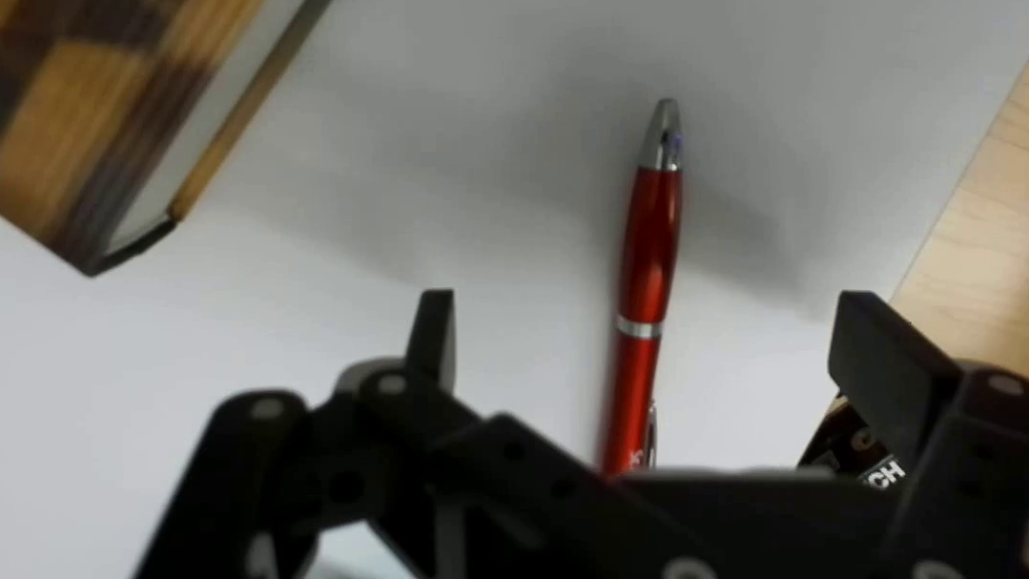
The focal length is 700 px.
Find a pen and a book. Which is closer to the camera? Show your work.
Pen: at (648, 274), depth ≈ 16.9 cm
Book: at (86, 54), depth ≈ 13.1 cm
Comparison: 13.1 < 16.9
Closer: book
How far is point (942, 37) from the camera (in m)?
0.156
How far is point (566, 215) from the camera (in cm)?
17.6
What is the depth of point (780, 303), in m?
0.179
